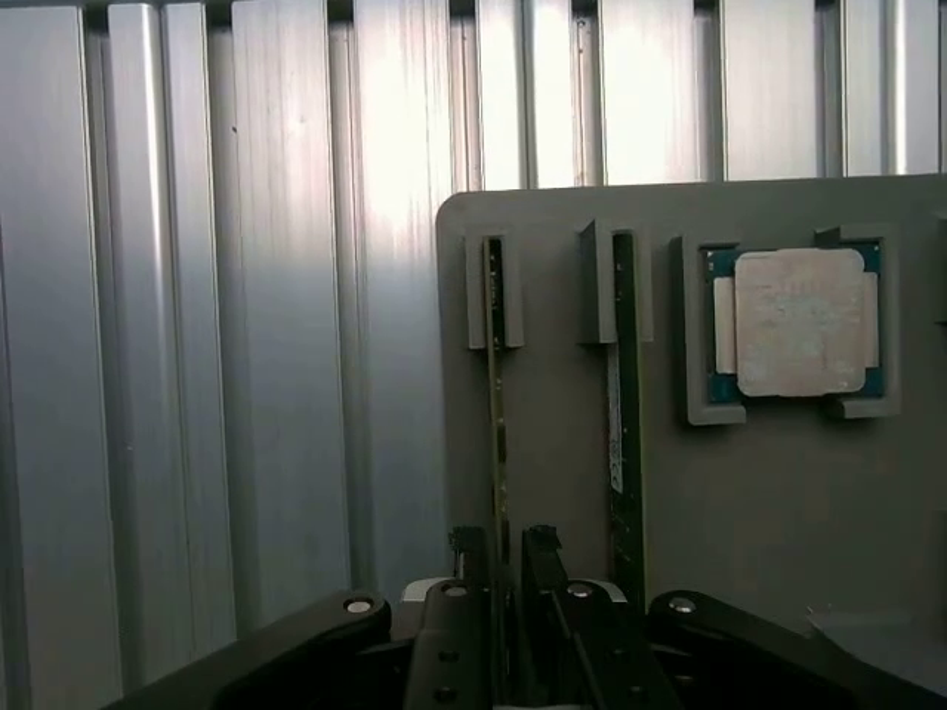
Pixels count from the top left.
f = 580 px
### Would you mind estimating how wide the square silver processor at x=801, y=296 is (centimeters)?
3.8cm.

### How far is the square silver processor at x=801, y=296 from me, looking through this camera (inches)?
6.7in.

